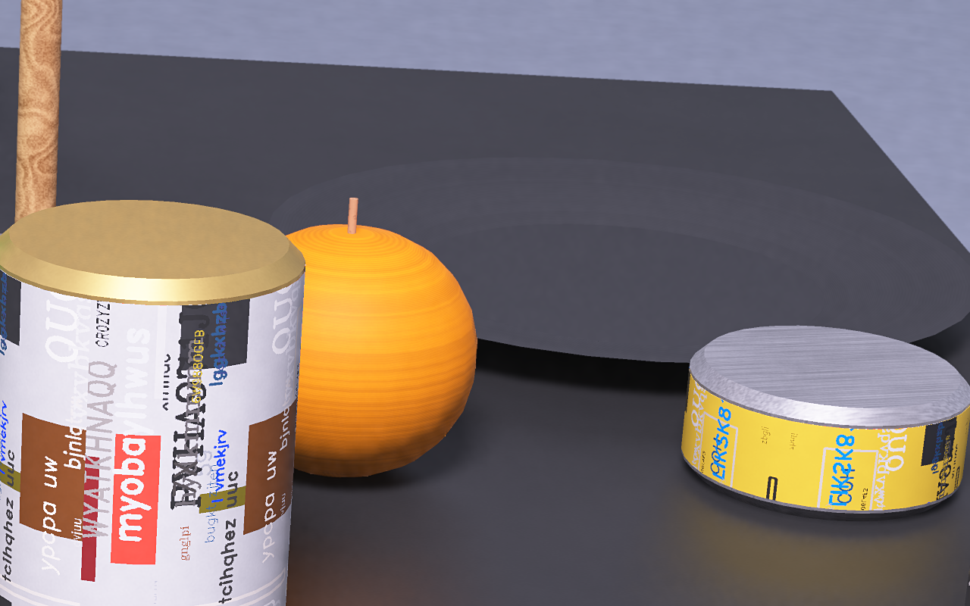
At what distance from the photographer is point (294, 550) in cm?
81.6

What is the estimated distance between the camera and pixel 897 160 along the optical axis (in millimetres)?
4220

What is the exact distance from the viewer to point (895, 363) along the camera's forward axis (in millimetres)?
901

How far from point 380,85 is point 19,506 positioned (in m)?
0.68

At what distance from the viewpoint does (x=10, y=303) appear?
686mm

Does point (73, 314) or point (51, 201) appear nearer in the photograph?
point (73, 314)

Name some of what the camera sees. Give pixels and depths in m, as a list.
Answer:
- plate (647, 253): 1.109 m

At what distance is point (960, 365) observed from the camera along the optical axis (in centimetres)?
101.9

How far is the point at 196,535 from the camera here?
692mm

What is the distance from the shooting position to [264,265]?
0.69 meters

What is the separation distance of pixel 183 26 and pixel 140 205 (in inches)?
158.63

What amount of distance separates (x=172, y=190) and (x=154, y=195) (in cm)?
1.0

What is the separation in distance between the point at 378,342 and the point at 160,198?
0.33 metres

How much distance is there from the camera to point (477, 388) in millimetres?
958

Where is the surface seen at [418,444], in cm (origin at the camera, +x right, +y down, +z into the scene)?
(-1.9, 4.1, 85.5)

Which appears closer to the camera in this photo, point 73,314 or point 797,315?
point 73,314

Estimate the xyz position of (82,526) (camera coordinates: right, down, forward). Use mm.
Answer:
(-93, 52, 688)

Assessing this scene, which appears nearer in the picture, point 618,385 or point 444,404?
point 444,404
